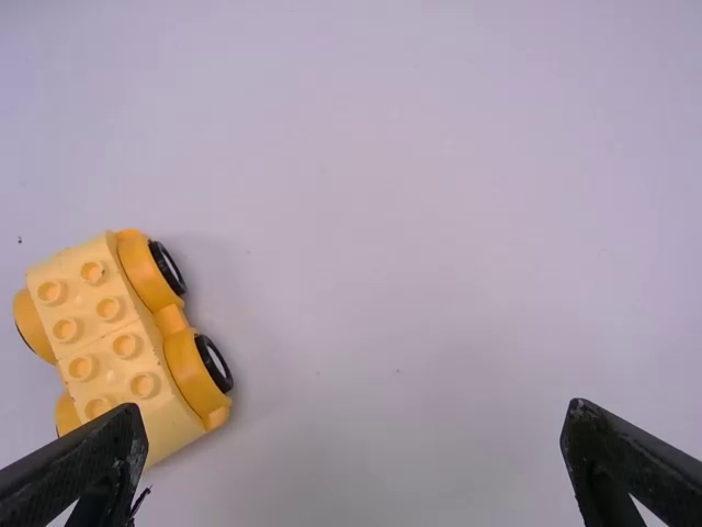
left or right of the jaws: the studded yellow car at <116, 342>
left
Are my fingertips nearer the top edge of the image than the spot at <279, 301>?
no
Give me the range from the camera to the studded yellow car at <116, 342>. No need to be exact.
155 millimeters
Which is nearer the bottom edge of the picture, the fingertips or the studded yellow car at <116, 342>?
the fingertips
